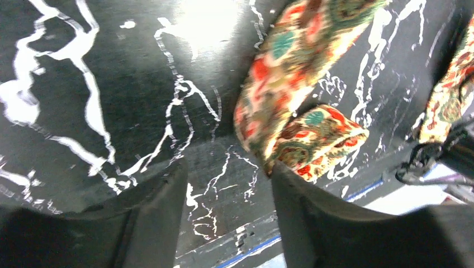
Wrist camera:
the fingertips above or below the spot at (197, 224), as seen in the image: above
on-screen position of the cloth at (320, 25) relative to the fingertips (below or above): above
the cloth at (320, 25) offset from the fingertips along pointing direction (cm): 3.3
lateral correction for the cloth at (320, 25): right
